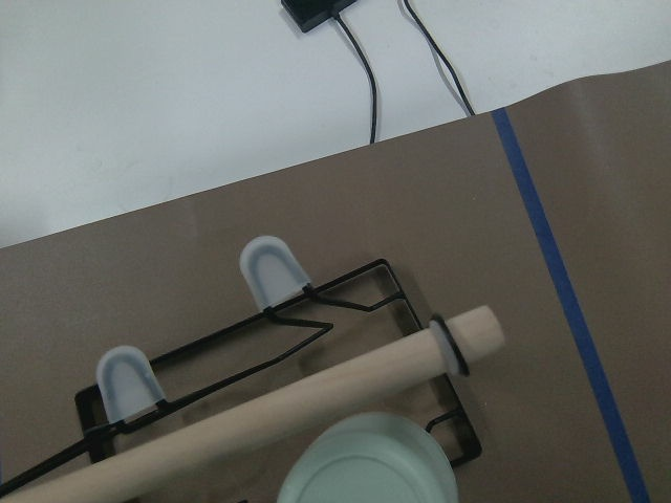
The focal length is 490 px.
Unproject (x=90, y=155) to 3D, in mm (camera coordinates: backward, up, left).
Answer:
(-505, 102, 254)

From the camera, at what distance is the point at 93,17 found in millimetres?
545

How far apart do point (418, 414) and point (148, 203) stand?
33.3cm

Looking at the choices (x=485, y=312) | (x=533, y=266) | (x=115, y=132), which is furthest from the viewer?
(x=115, y=132)

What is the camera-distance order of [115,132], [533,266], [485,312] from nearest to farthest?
[485,312] < [533,266] < [115,132]

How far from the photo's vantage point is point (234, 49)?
1.676ft

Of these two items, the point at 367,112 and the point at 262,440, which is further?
the point at 367,112

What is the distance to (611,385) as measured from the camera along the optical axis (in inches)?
11.71

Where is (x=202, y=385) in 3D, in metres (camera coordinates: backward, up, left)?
(-0.331, -0.089, 0.090)

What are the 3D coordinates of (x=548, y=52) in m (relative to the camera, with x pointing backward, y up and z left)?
(-0.465, 0.192, -0.204)

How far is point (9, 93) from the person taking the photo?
1.762 ft

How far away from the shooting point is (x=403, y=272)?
0.330 meters

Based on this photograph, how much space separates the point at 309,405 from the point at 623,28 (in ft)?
1.630

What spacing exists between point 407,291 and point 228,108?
28.9cm

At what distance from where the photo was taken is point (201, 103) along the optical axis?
502mm

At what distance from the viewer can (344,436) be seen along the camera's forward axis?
0.551ft

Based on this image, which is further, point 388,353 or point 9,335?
point 9,335

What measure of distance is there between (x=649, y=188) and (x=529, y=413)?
6.59 inches

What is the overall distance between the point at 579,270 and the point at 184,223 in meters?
0.275

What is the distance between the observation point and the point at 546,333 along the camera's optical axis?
30.9 cm

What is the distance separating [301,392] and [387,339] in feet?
0.602

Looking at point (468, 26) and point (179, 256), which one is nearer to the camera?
point (179, 256)

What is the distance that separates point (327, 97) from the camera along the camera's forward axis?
484mm
